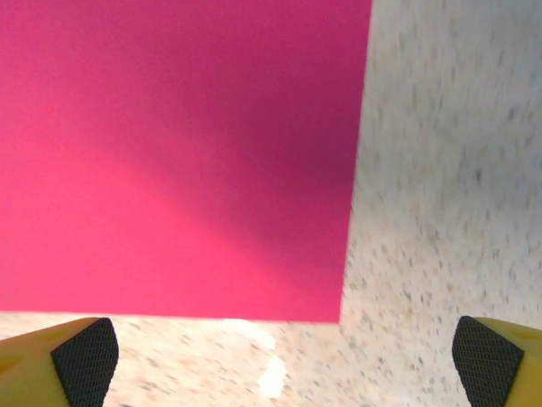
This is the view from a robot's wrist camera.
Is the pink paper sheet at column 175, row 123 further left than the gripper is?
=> yes
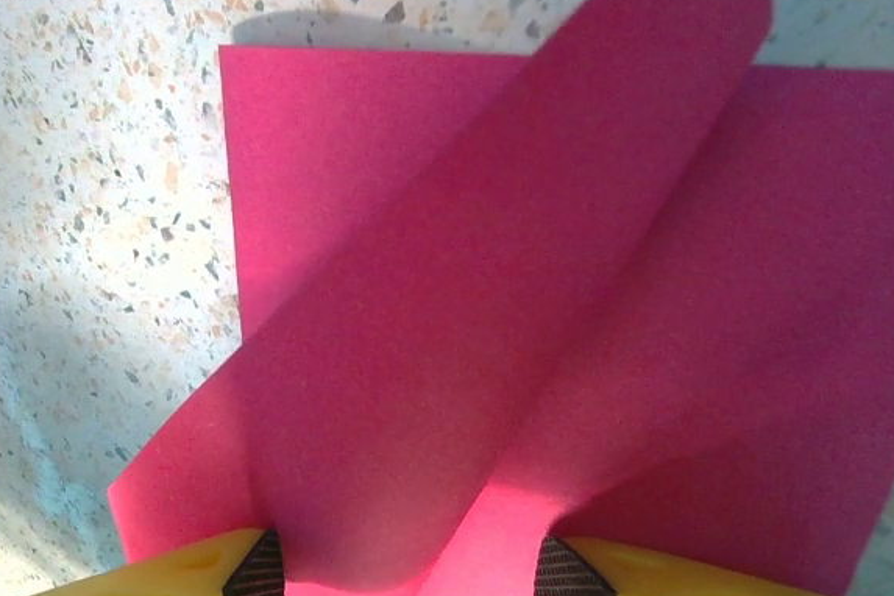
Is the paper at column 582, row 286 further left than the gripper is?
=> no
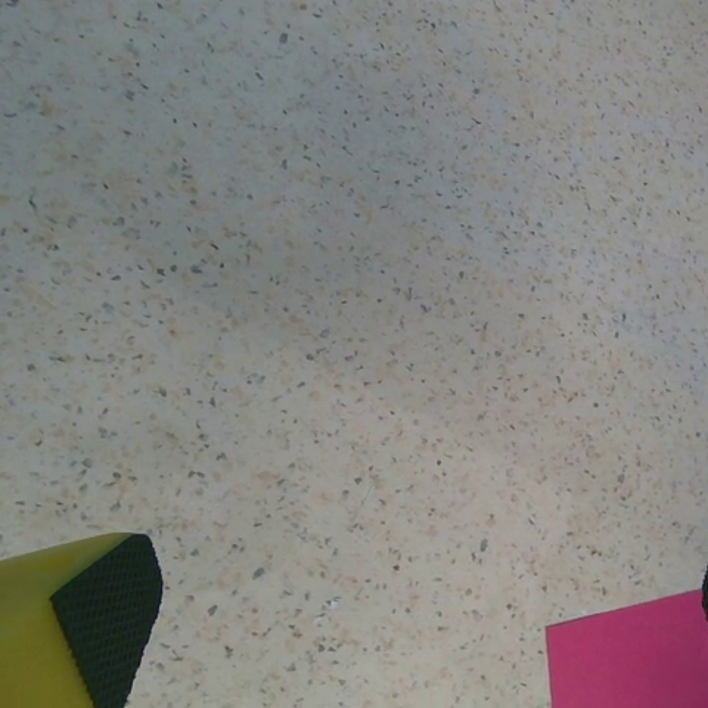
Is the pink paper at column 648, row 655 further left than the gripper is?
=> no
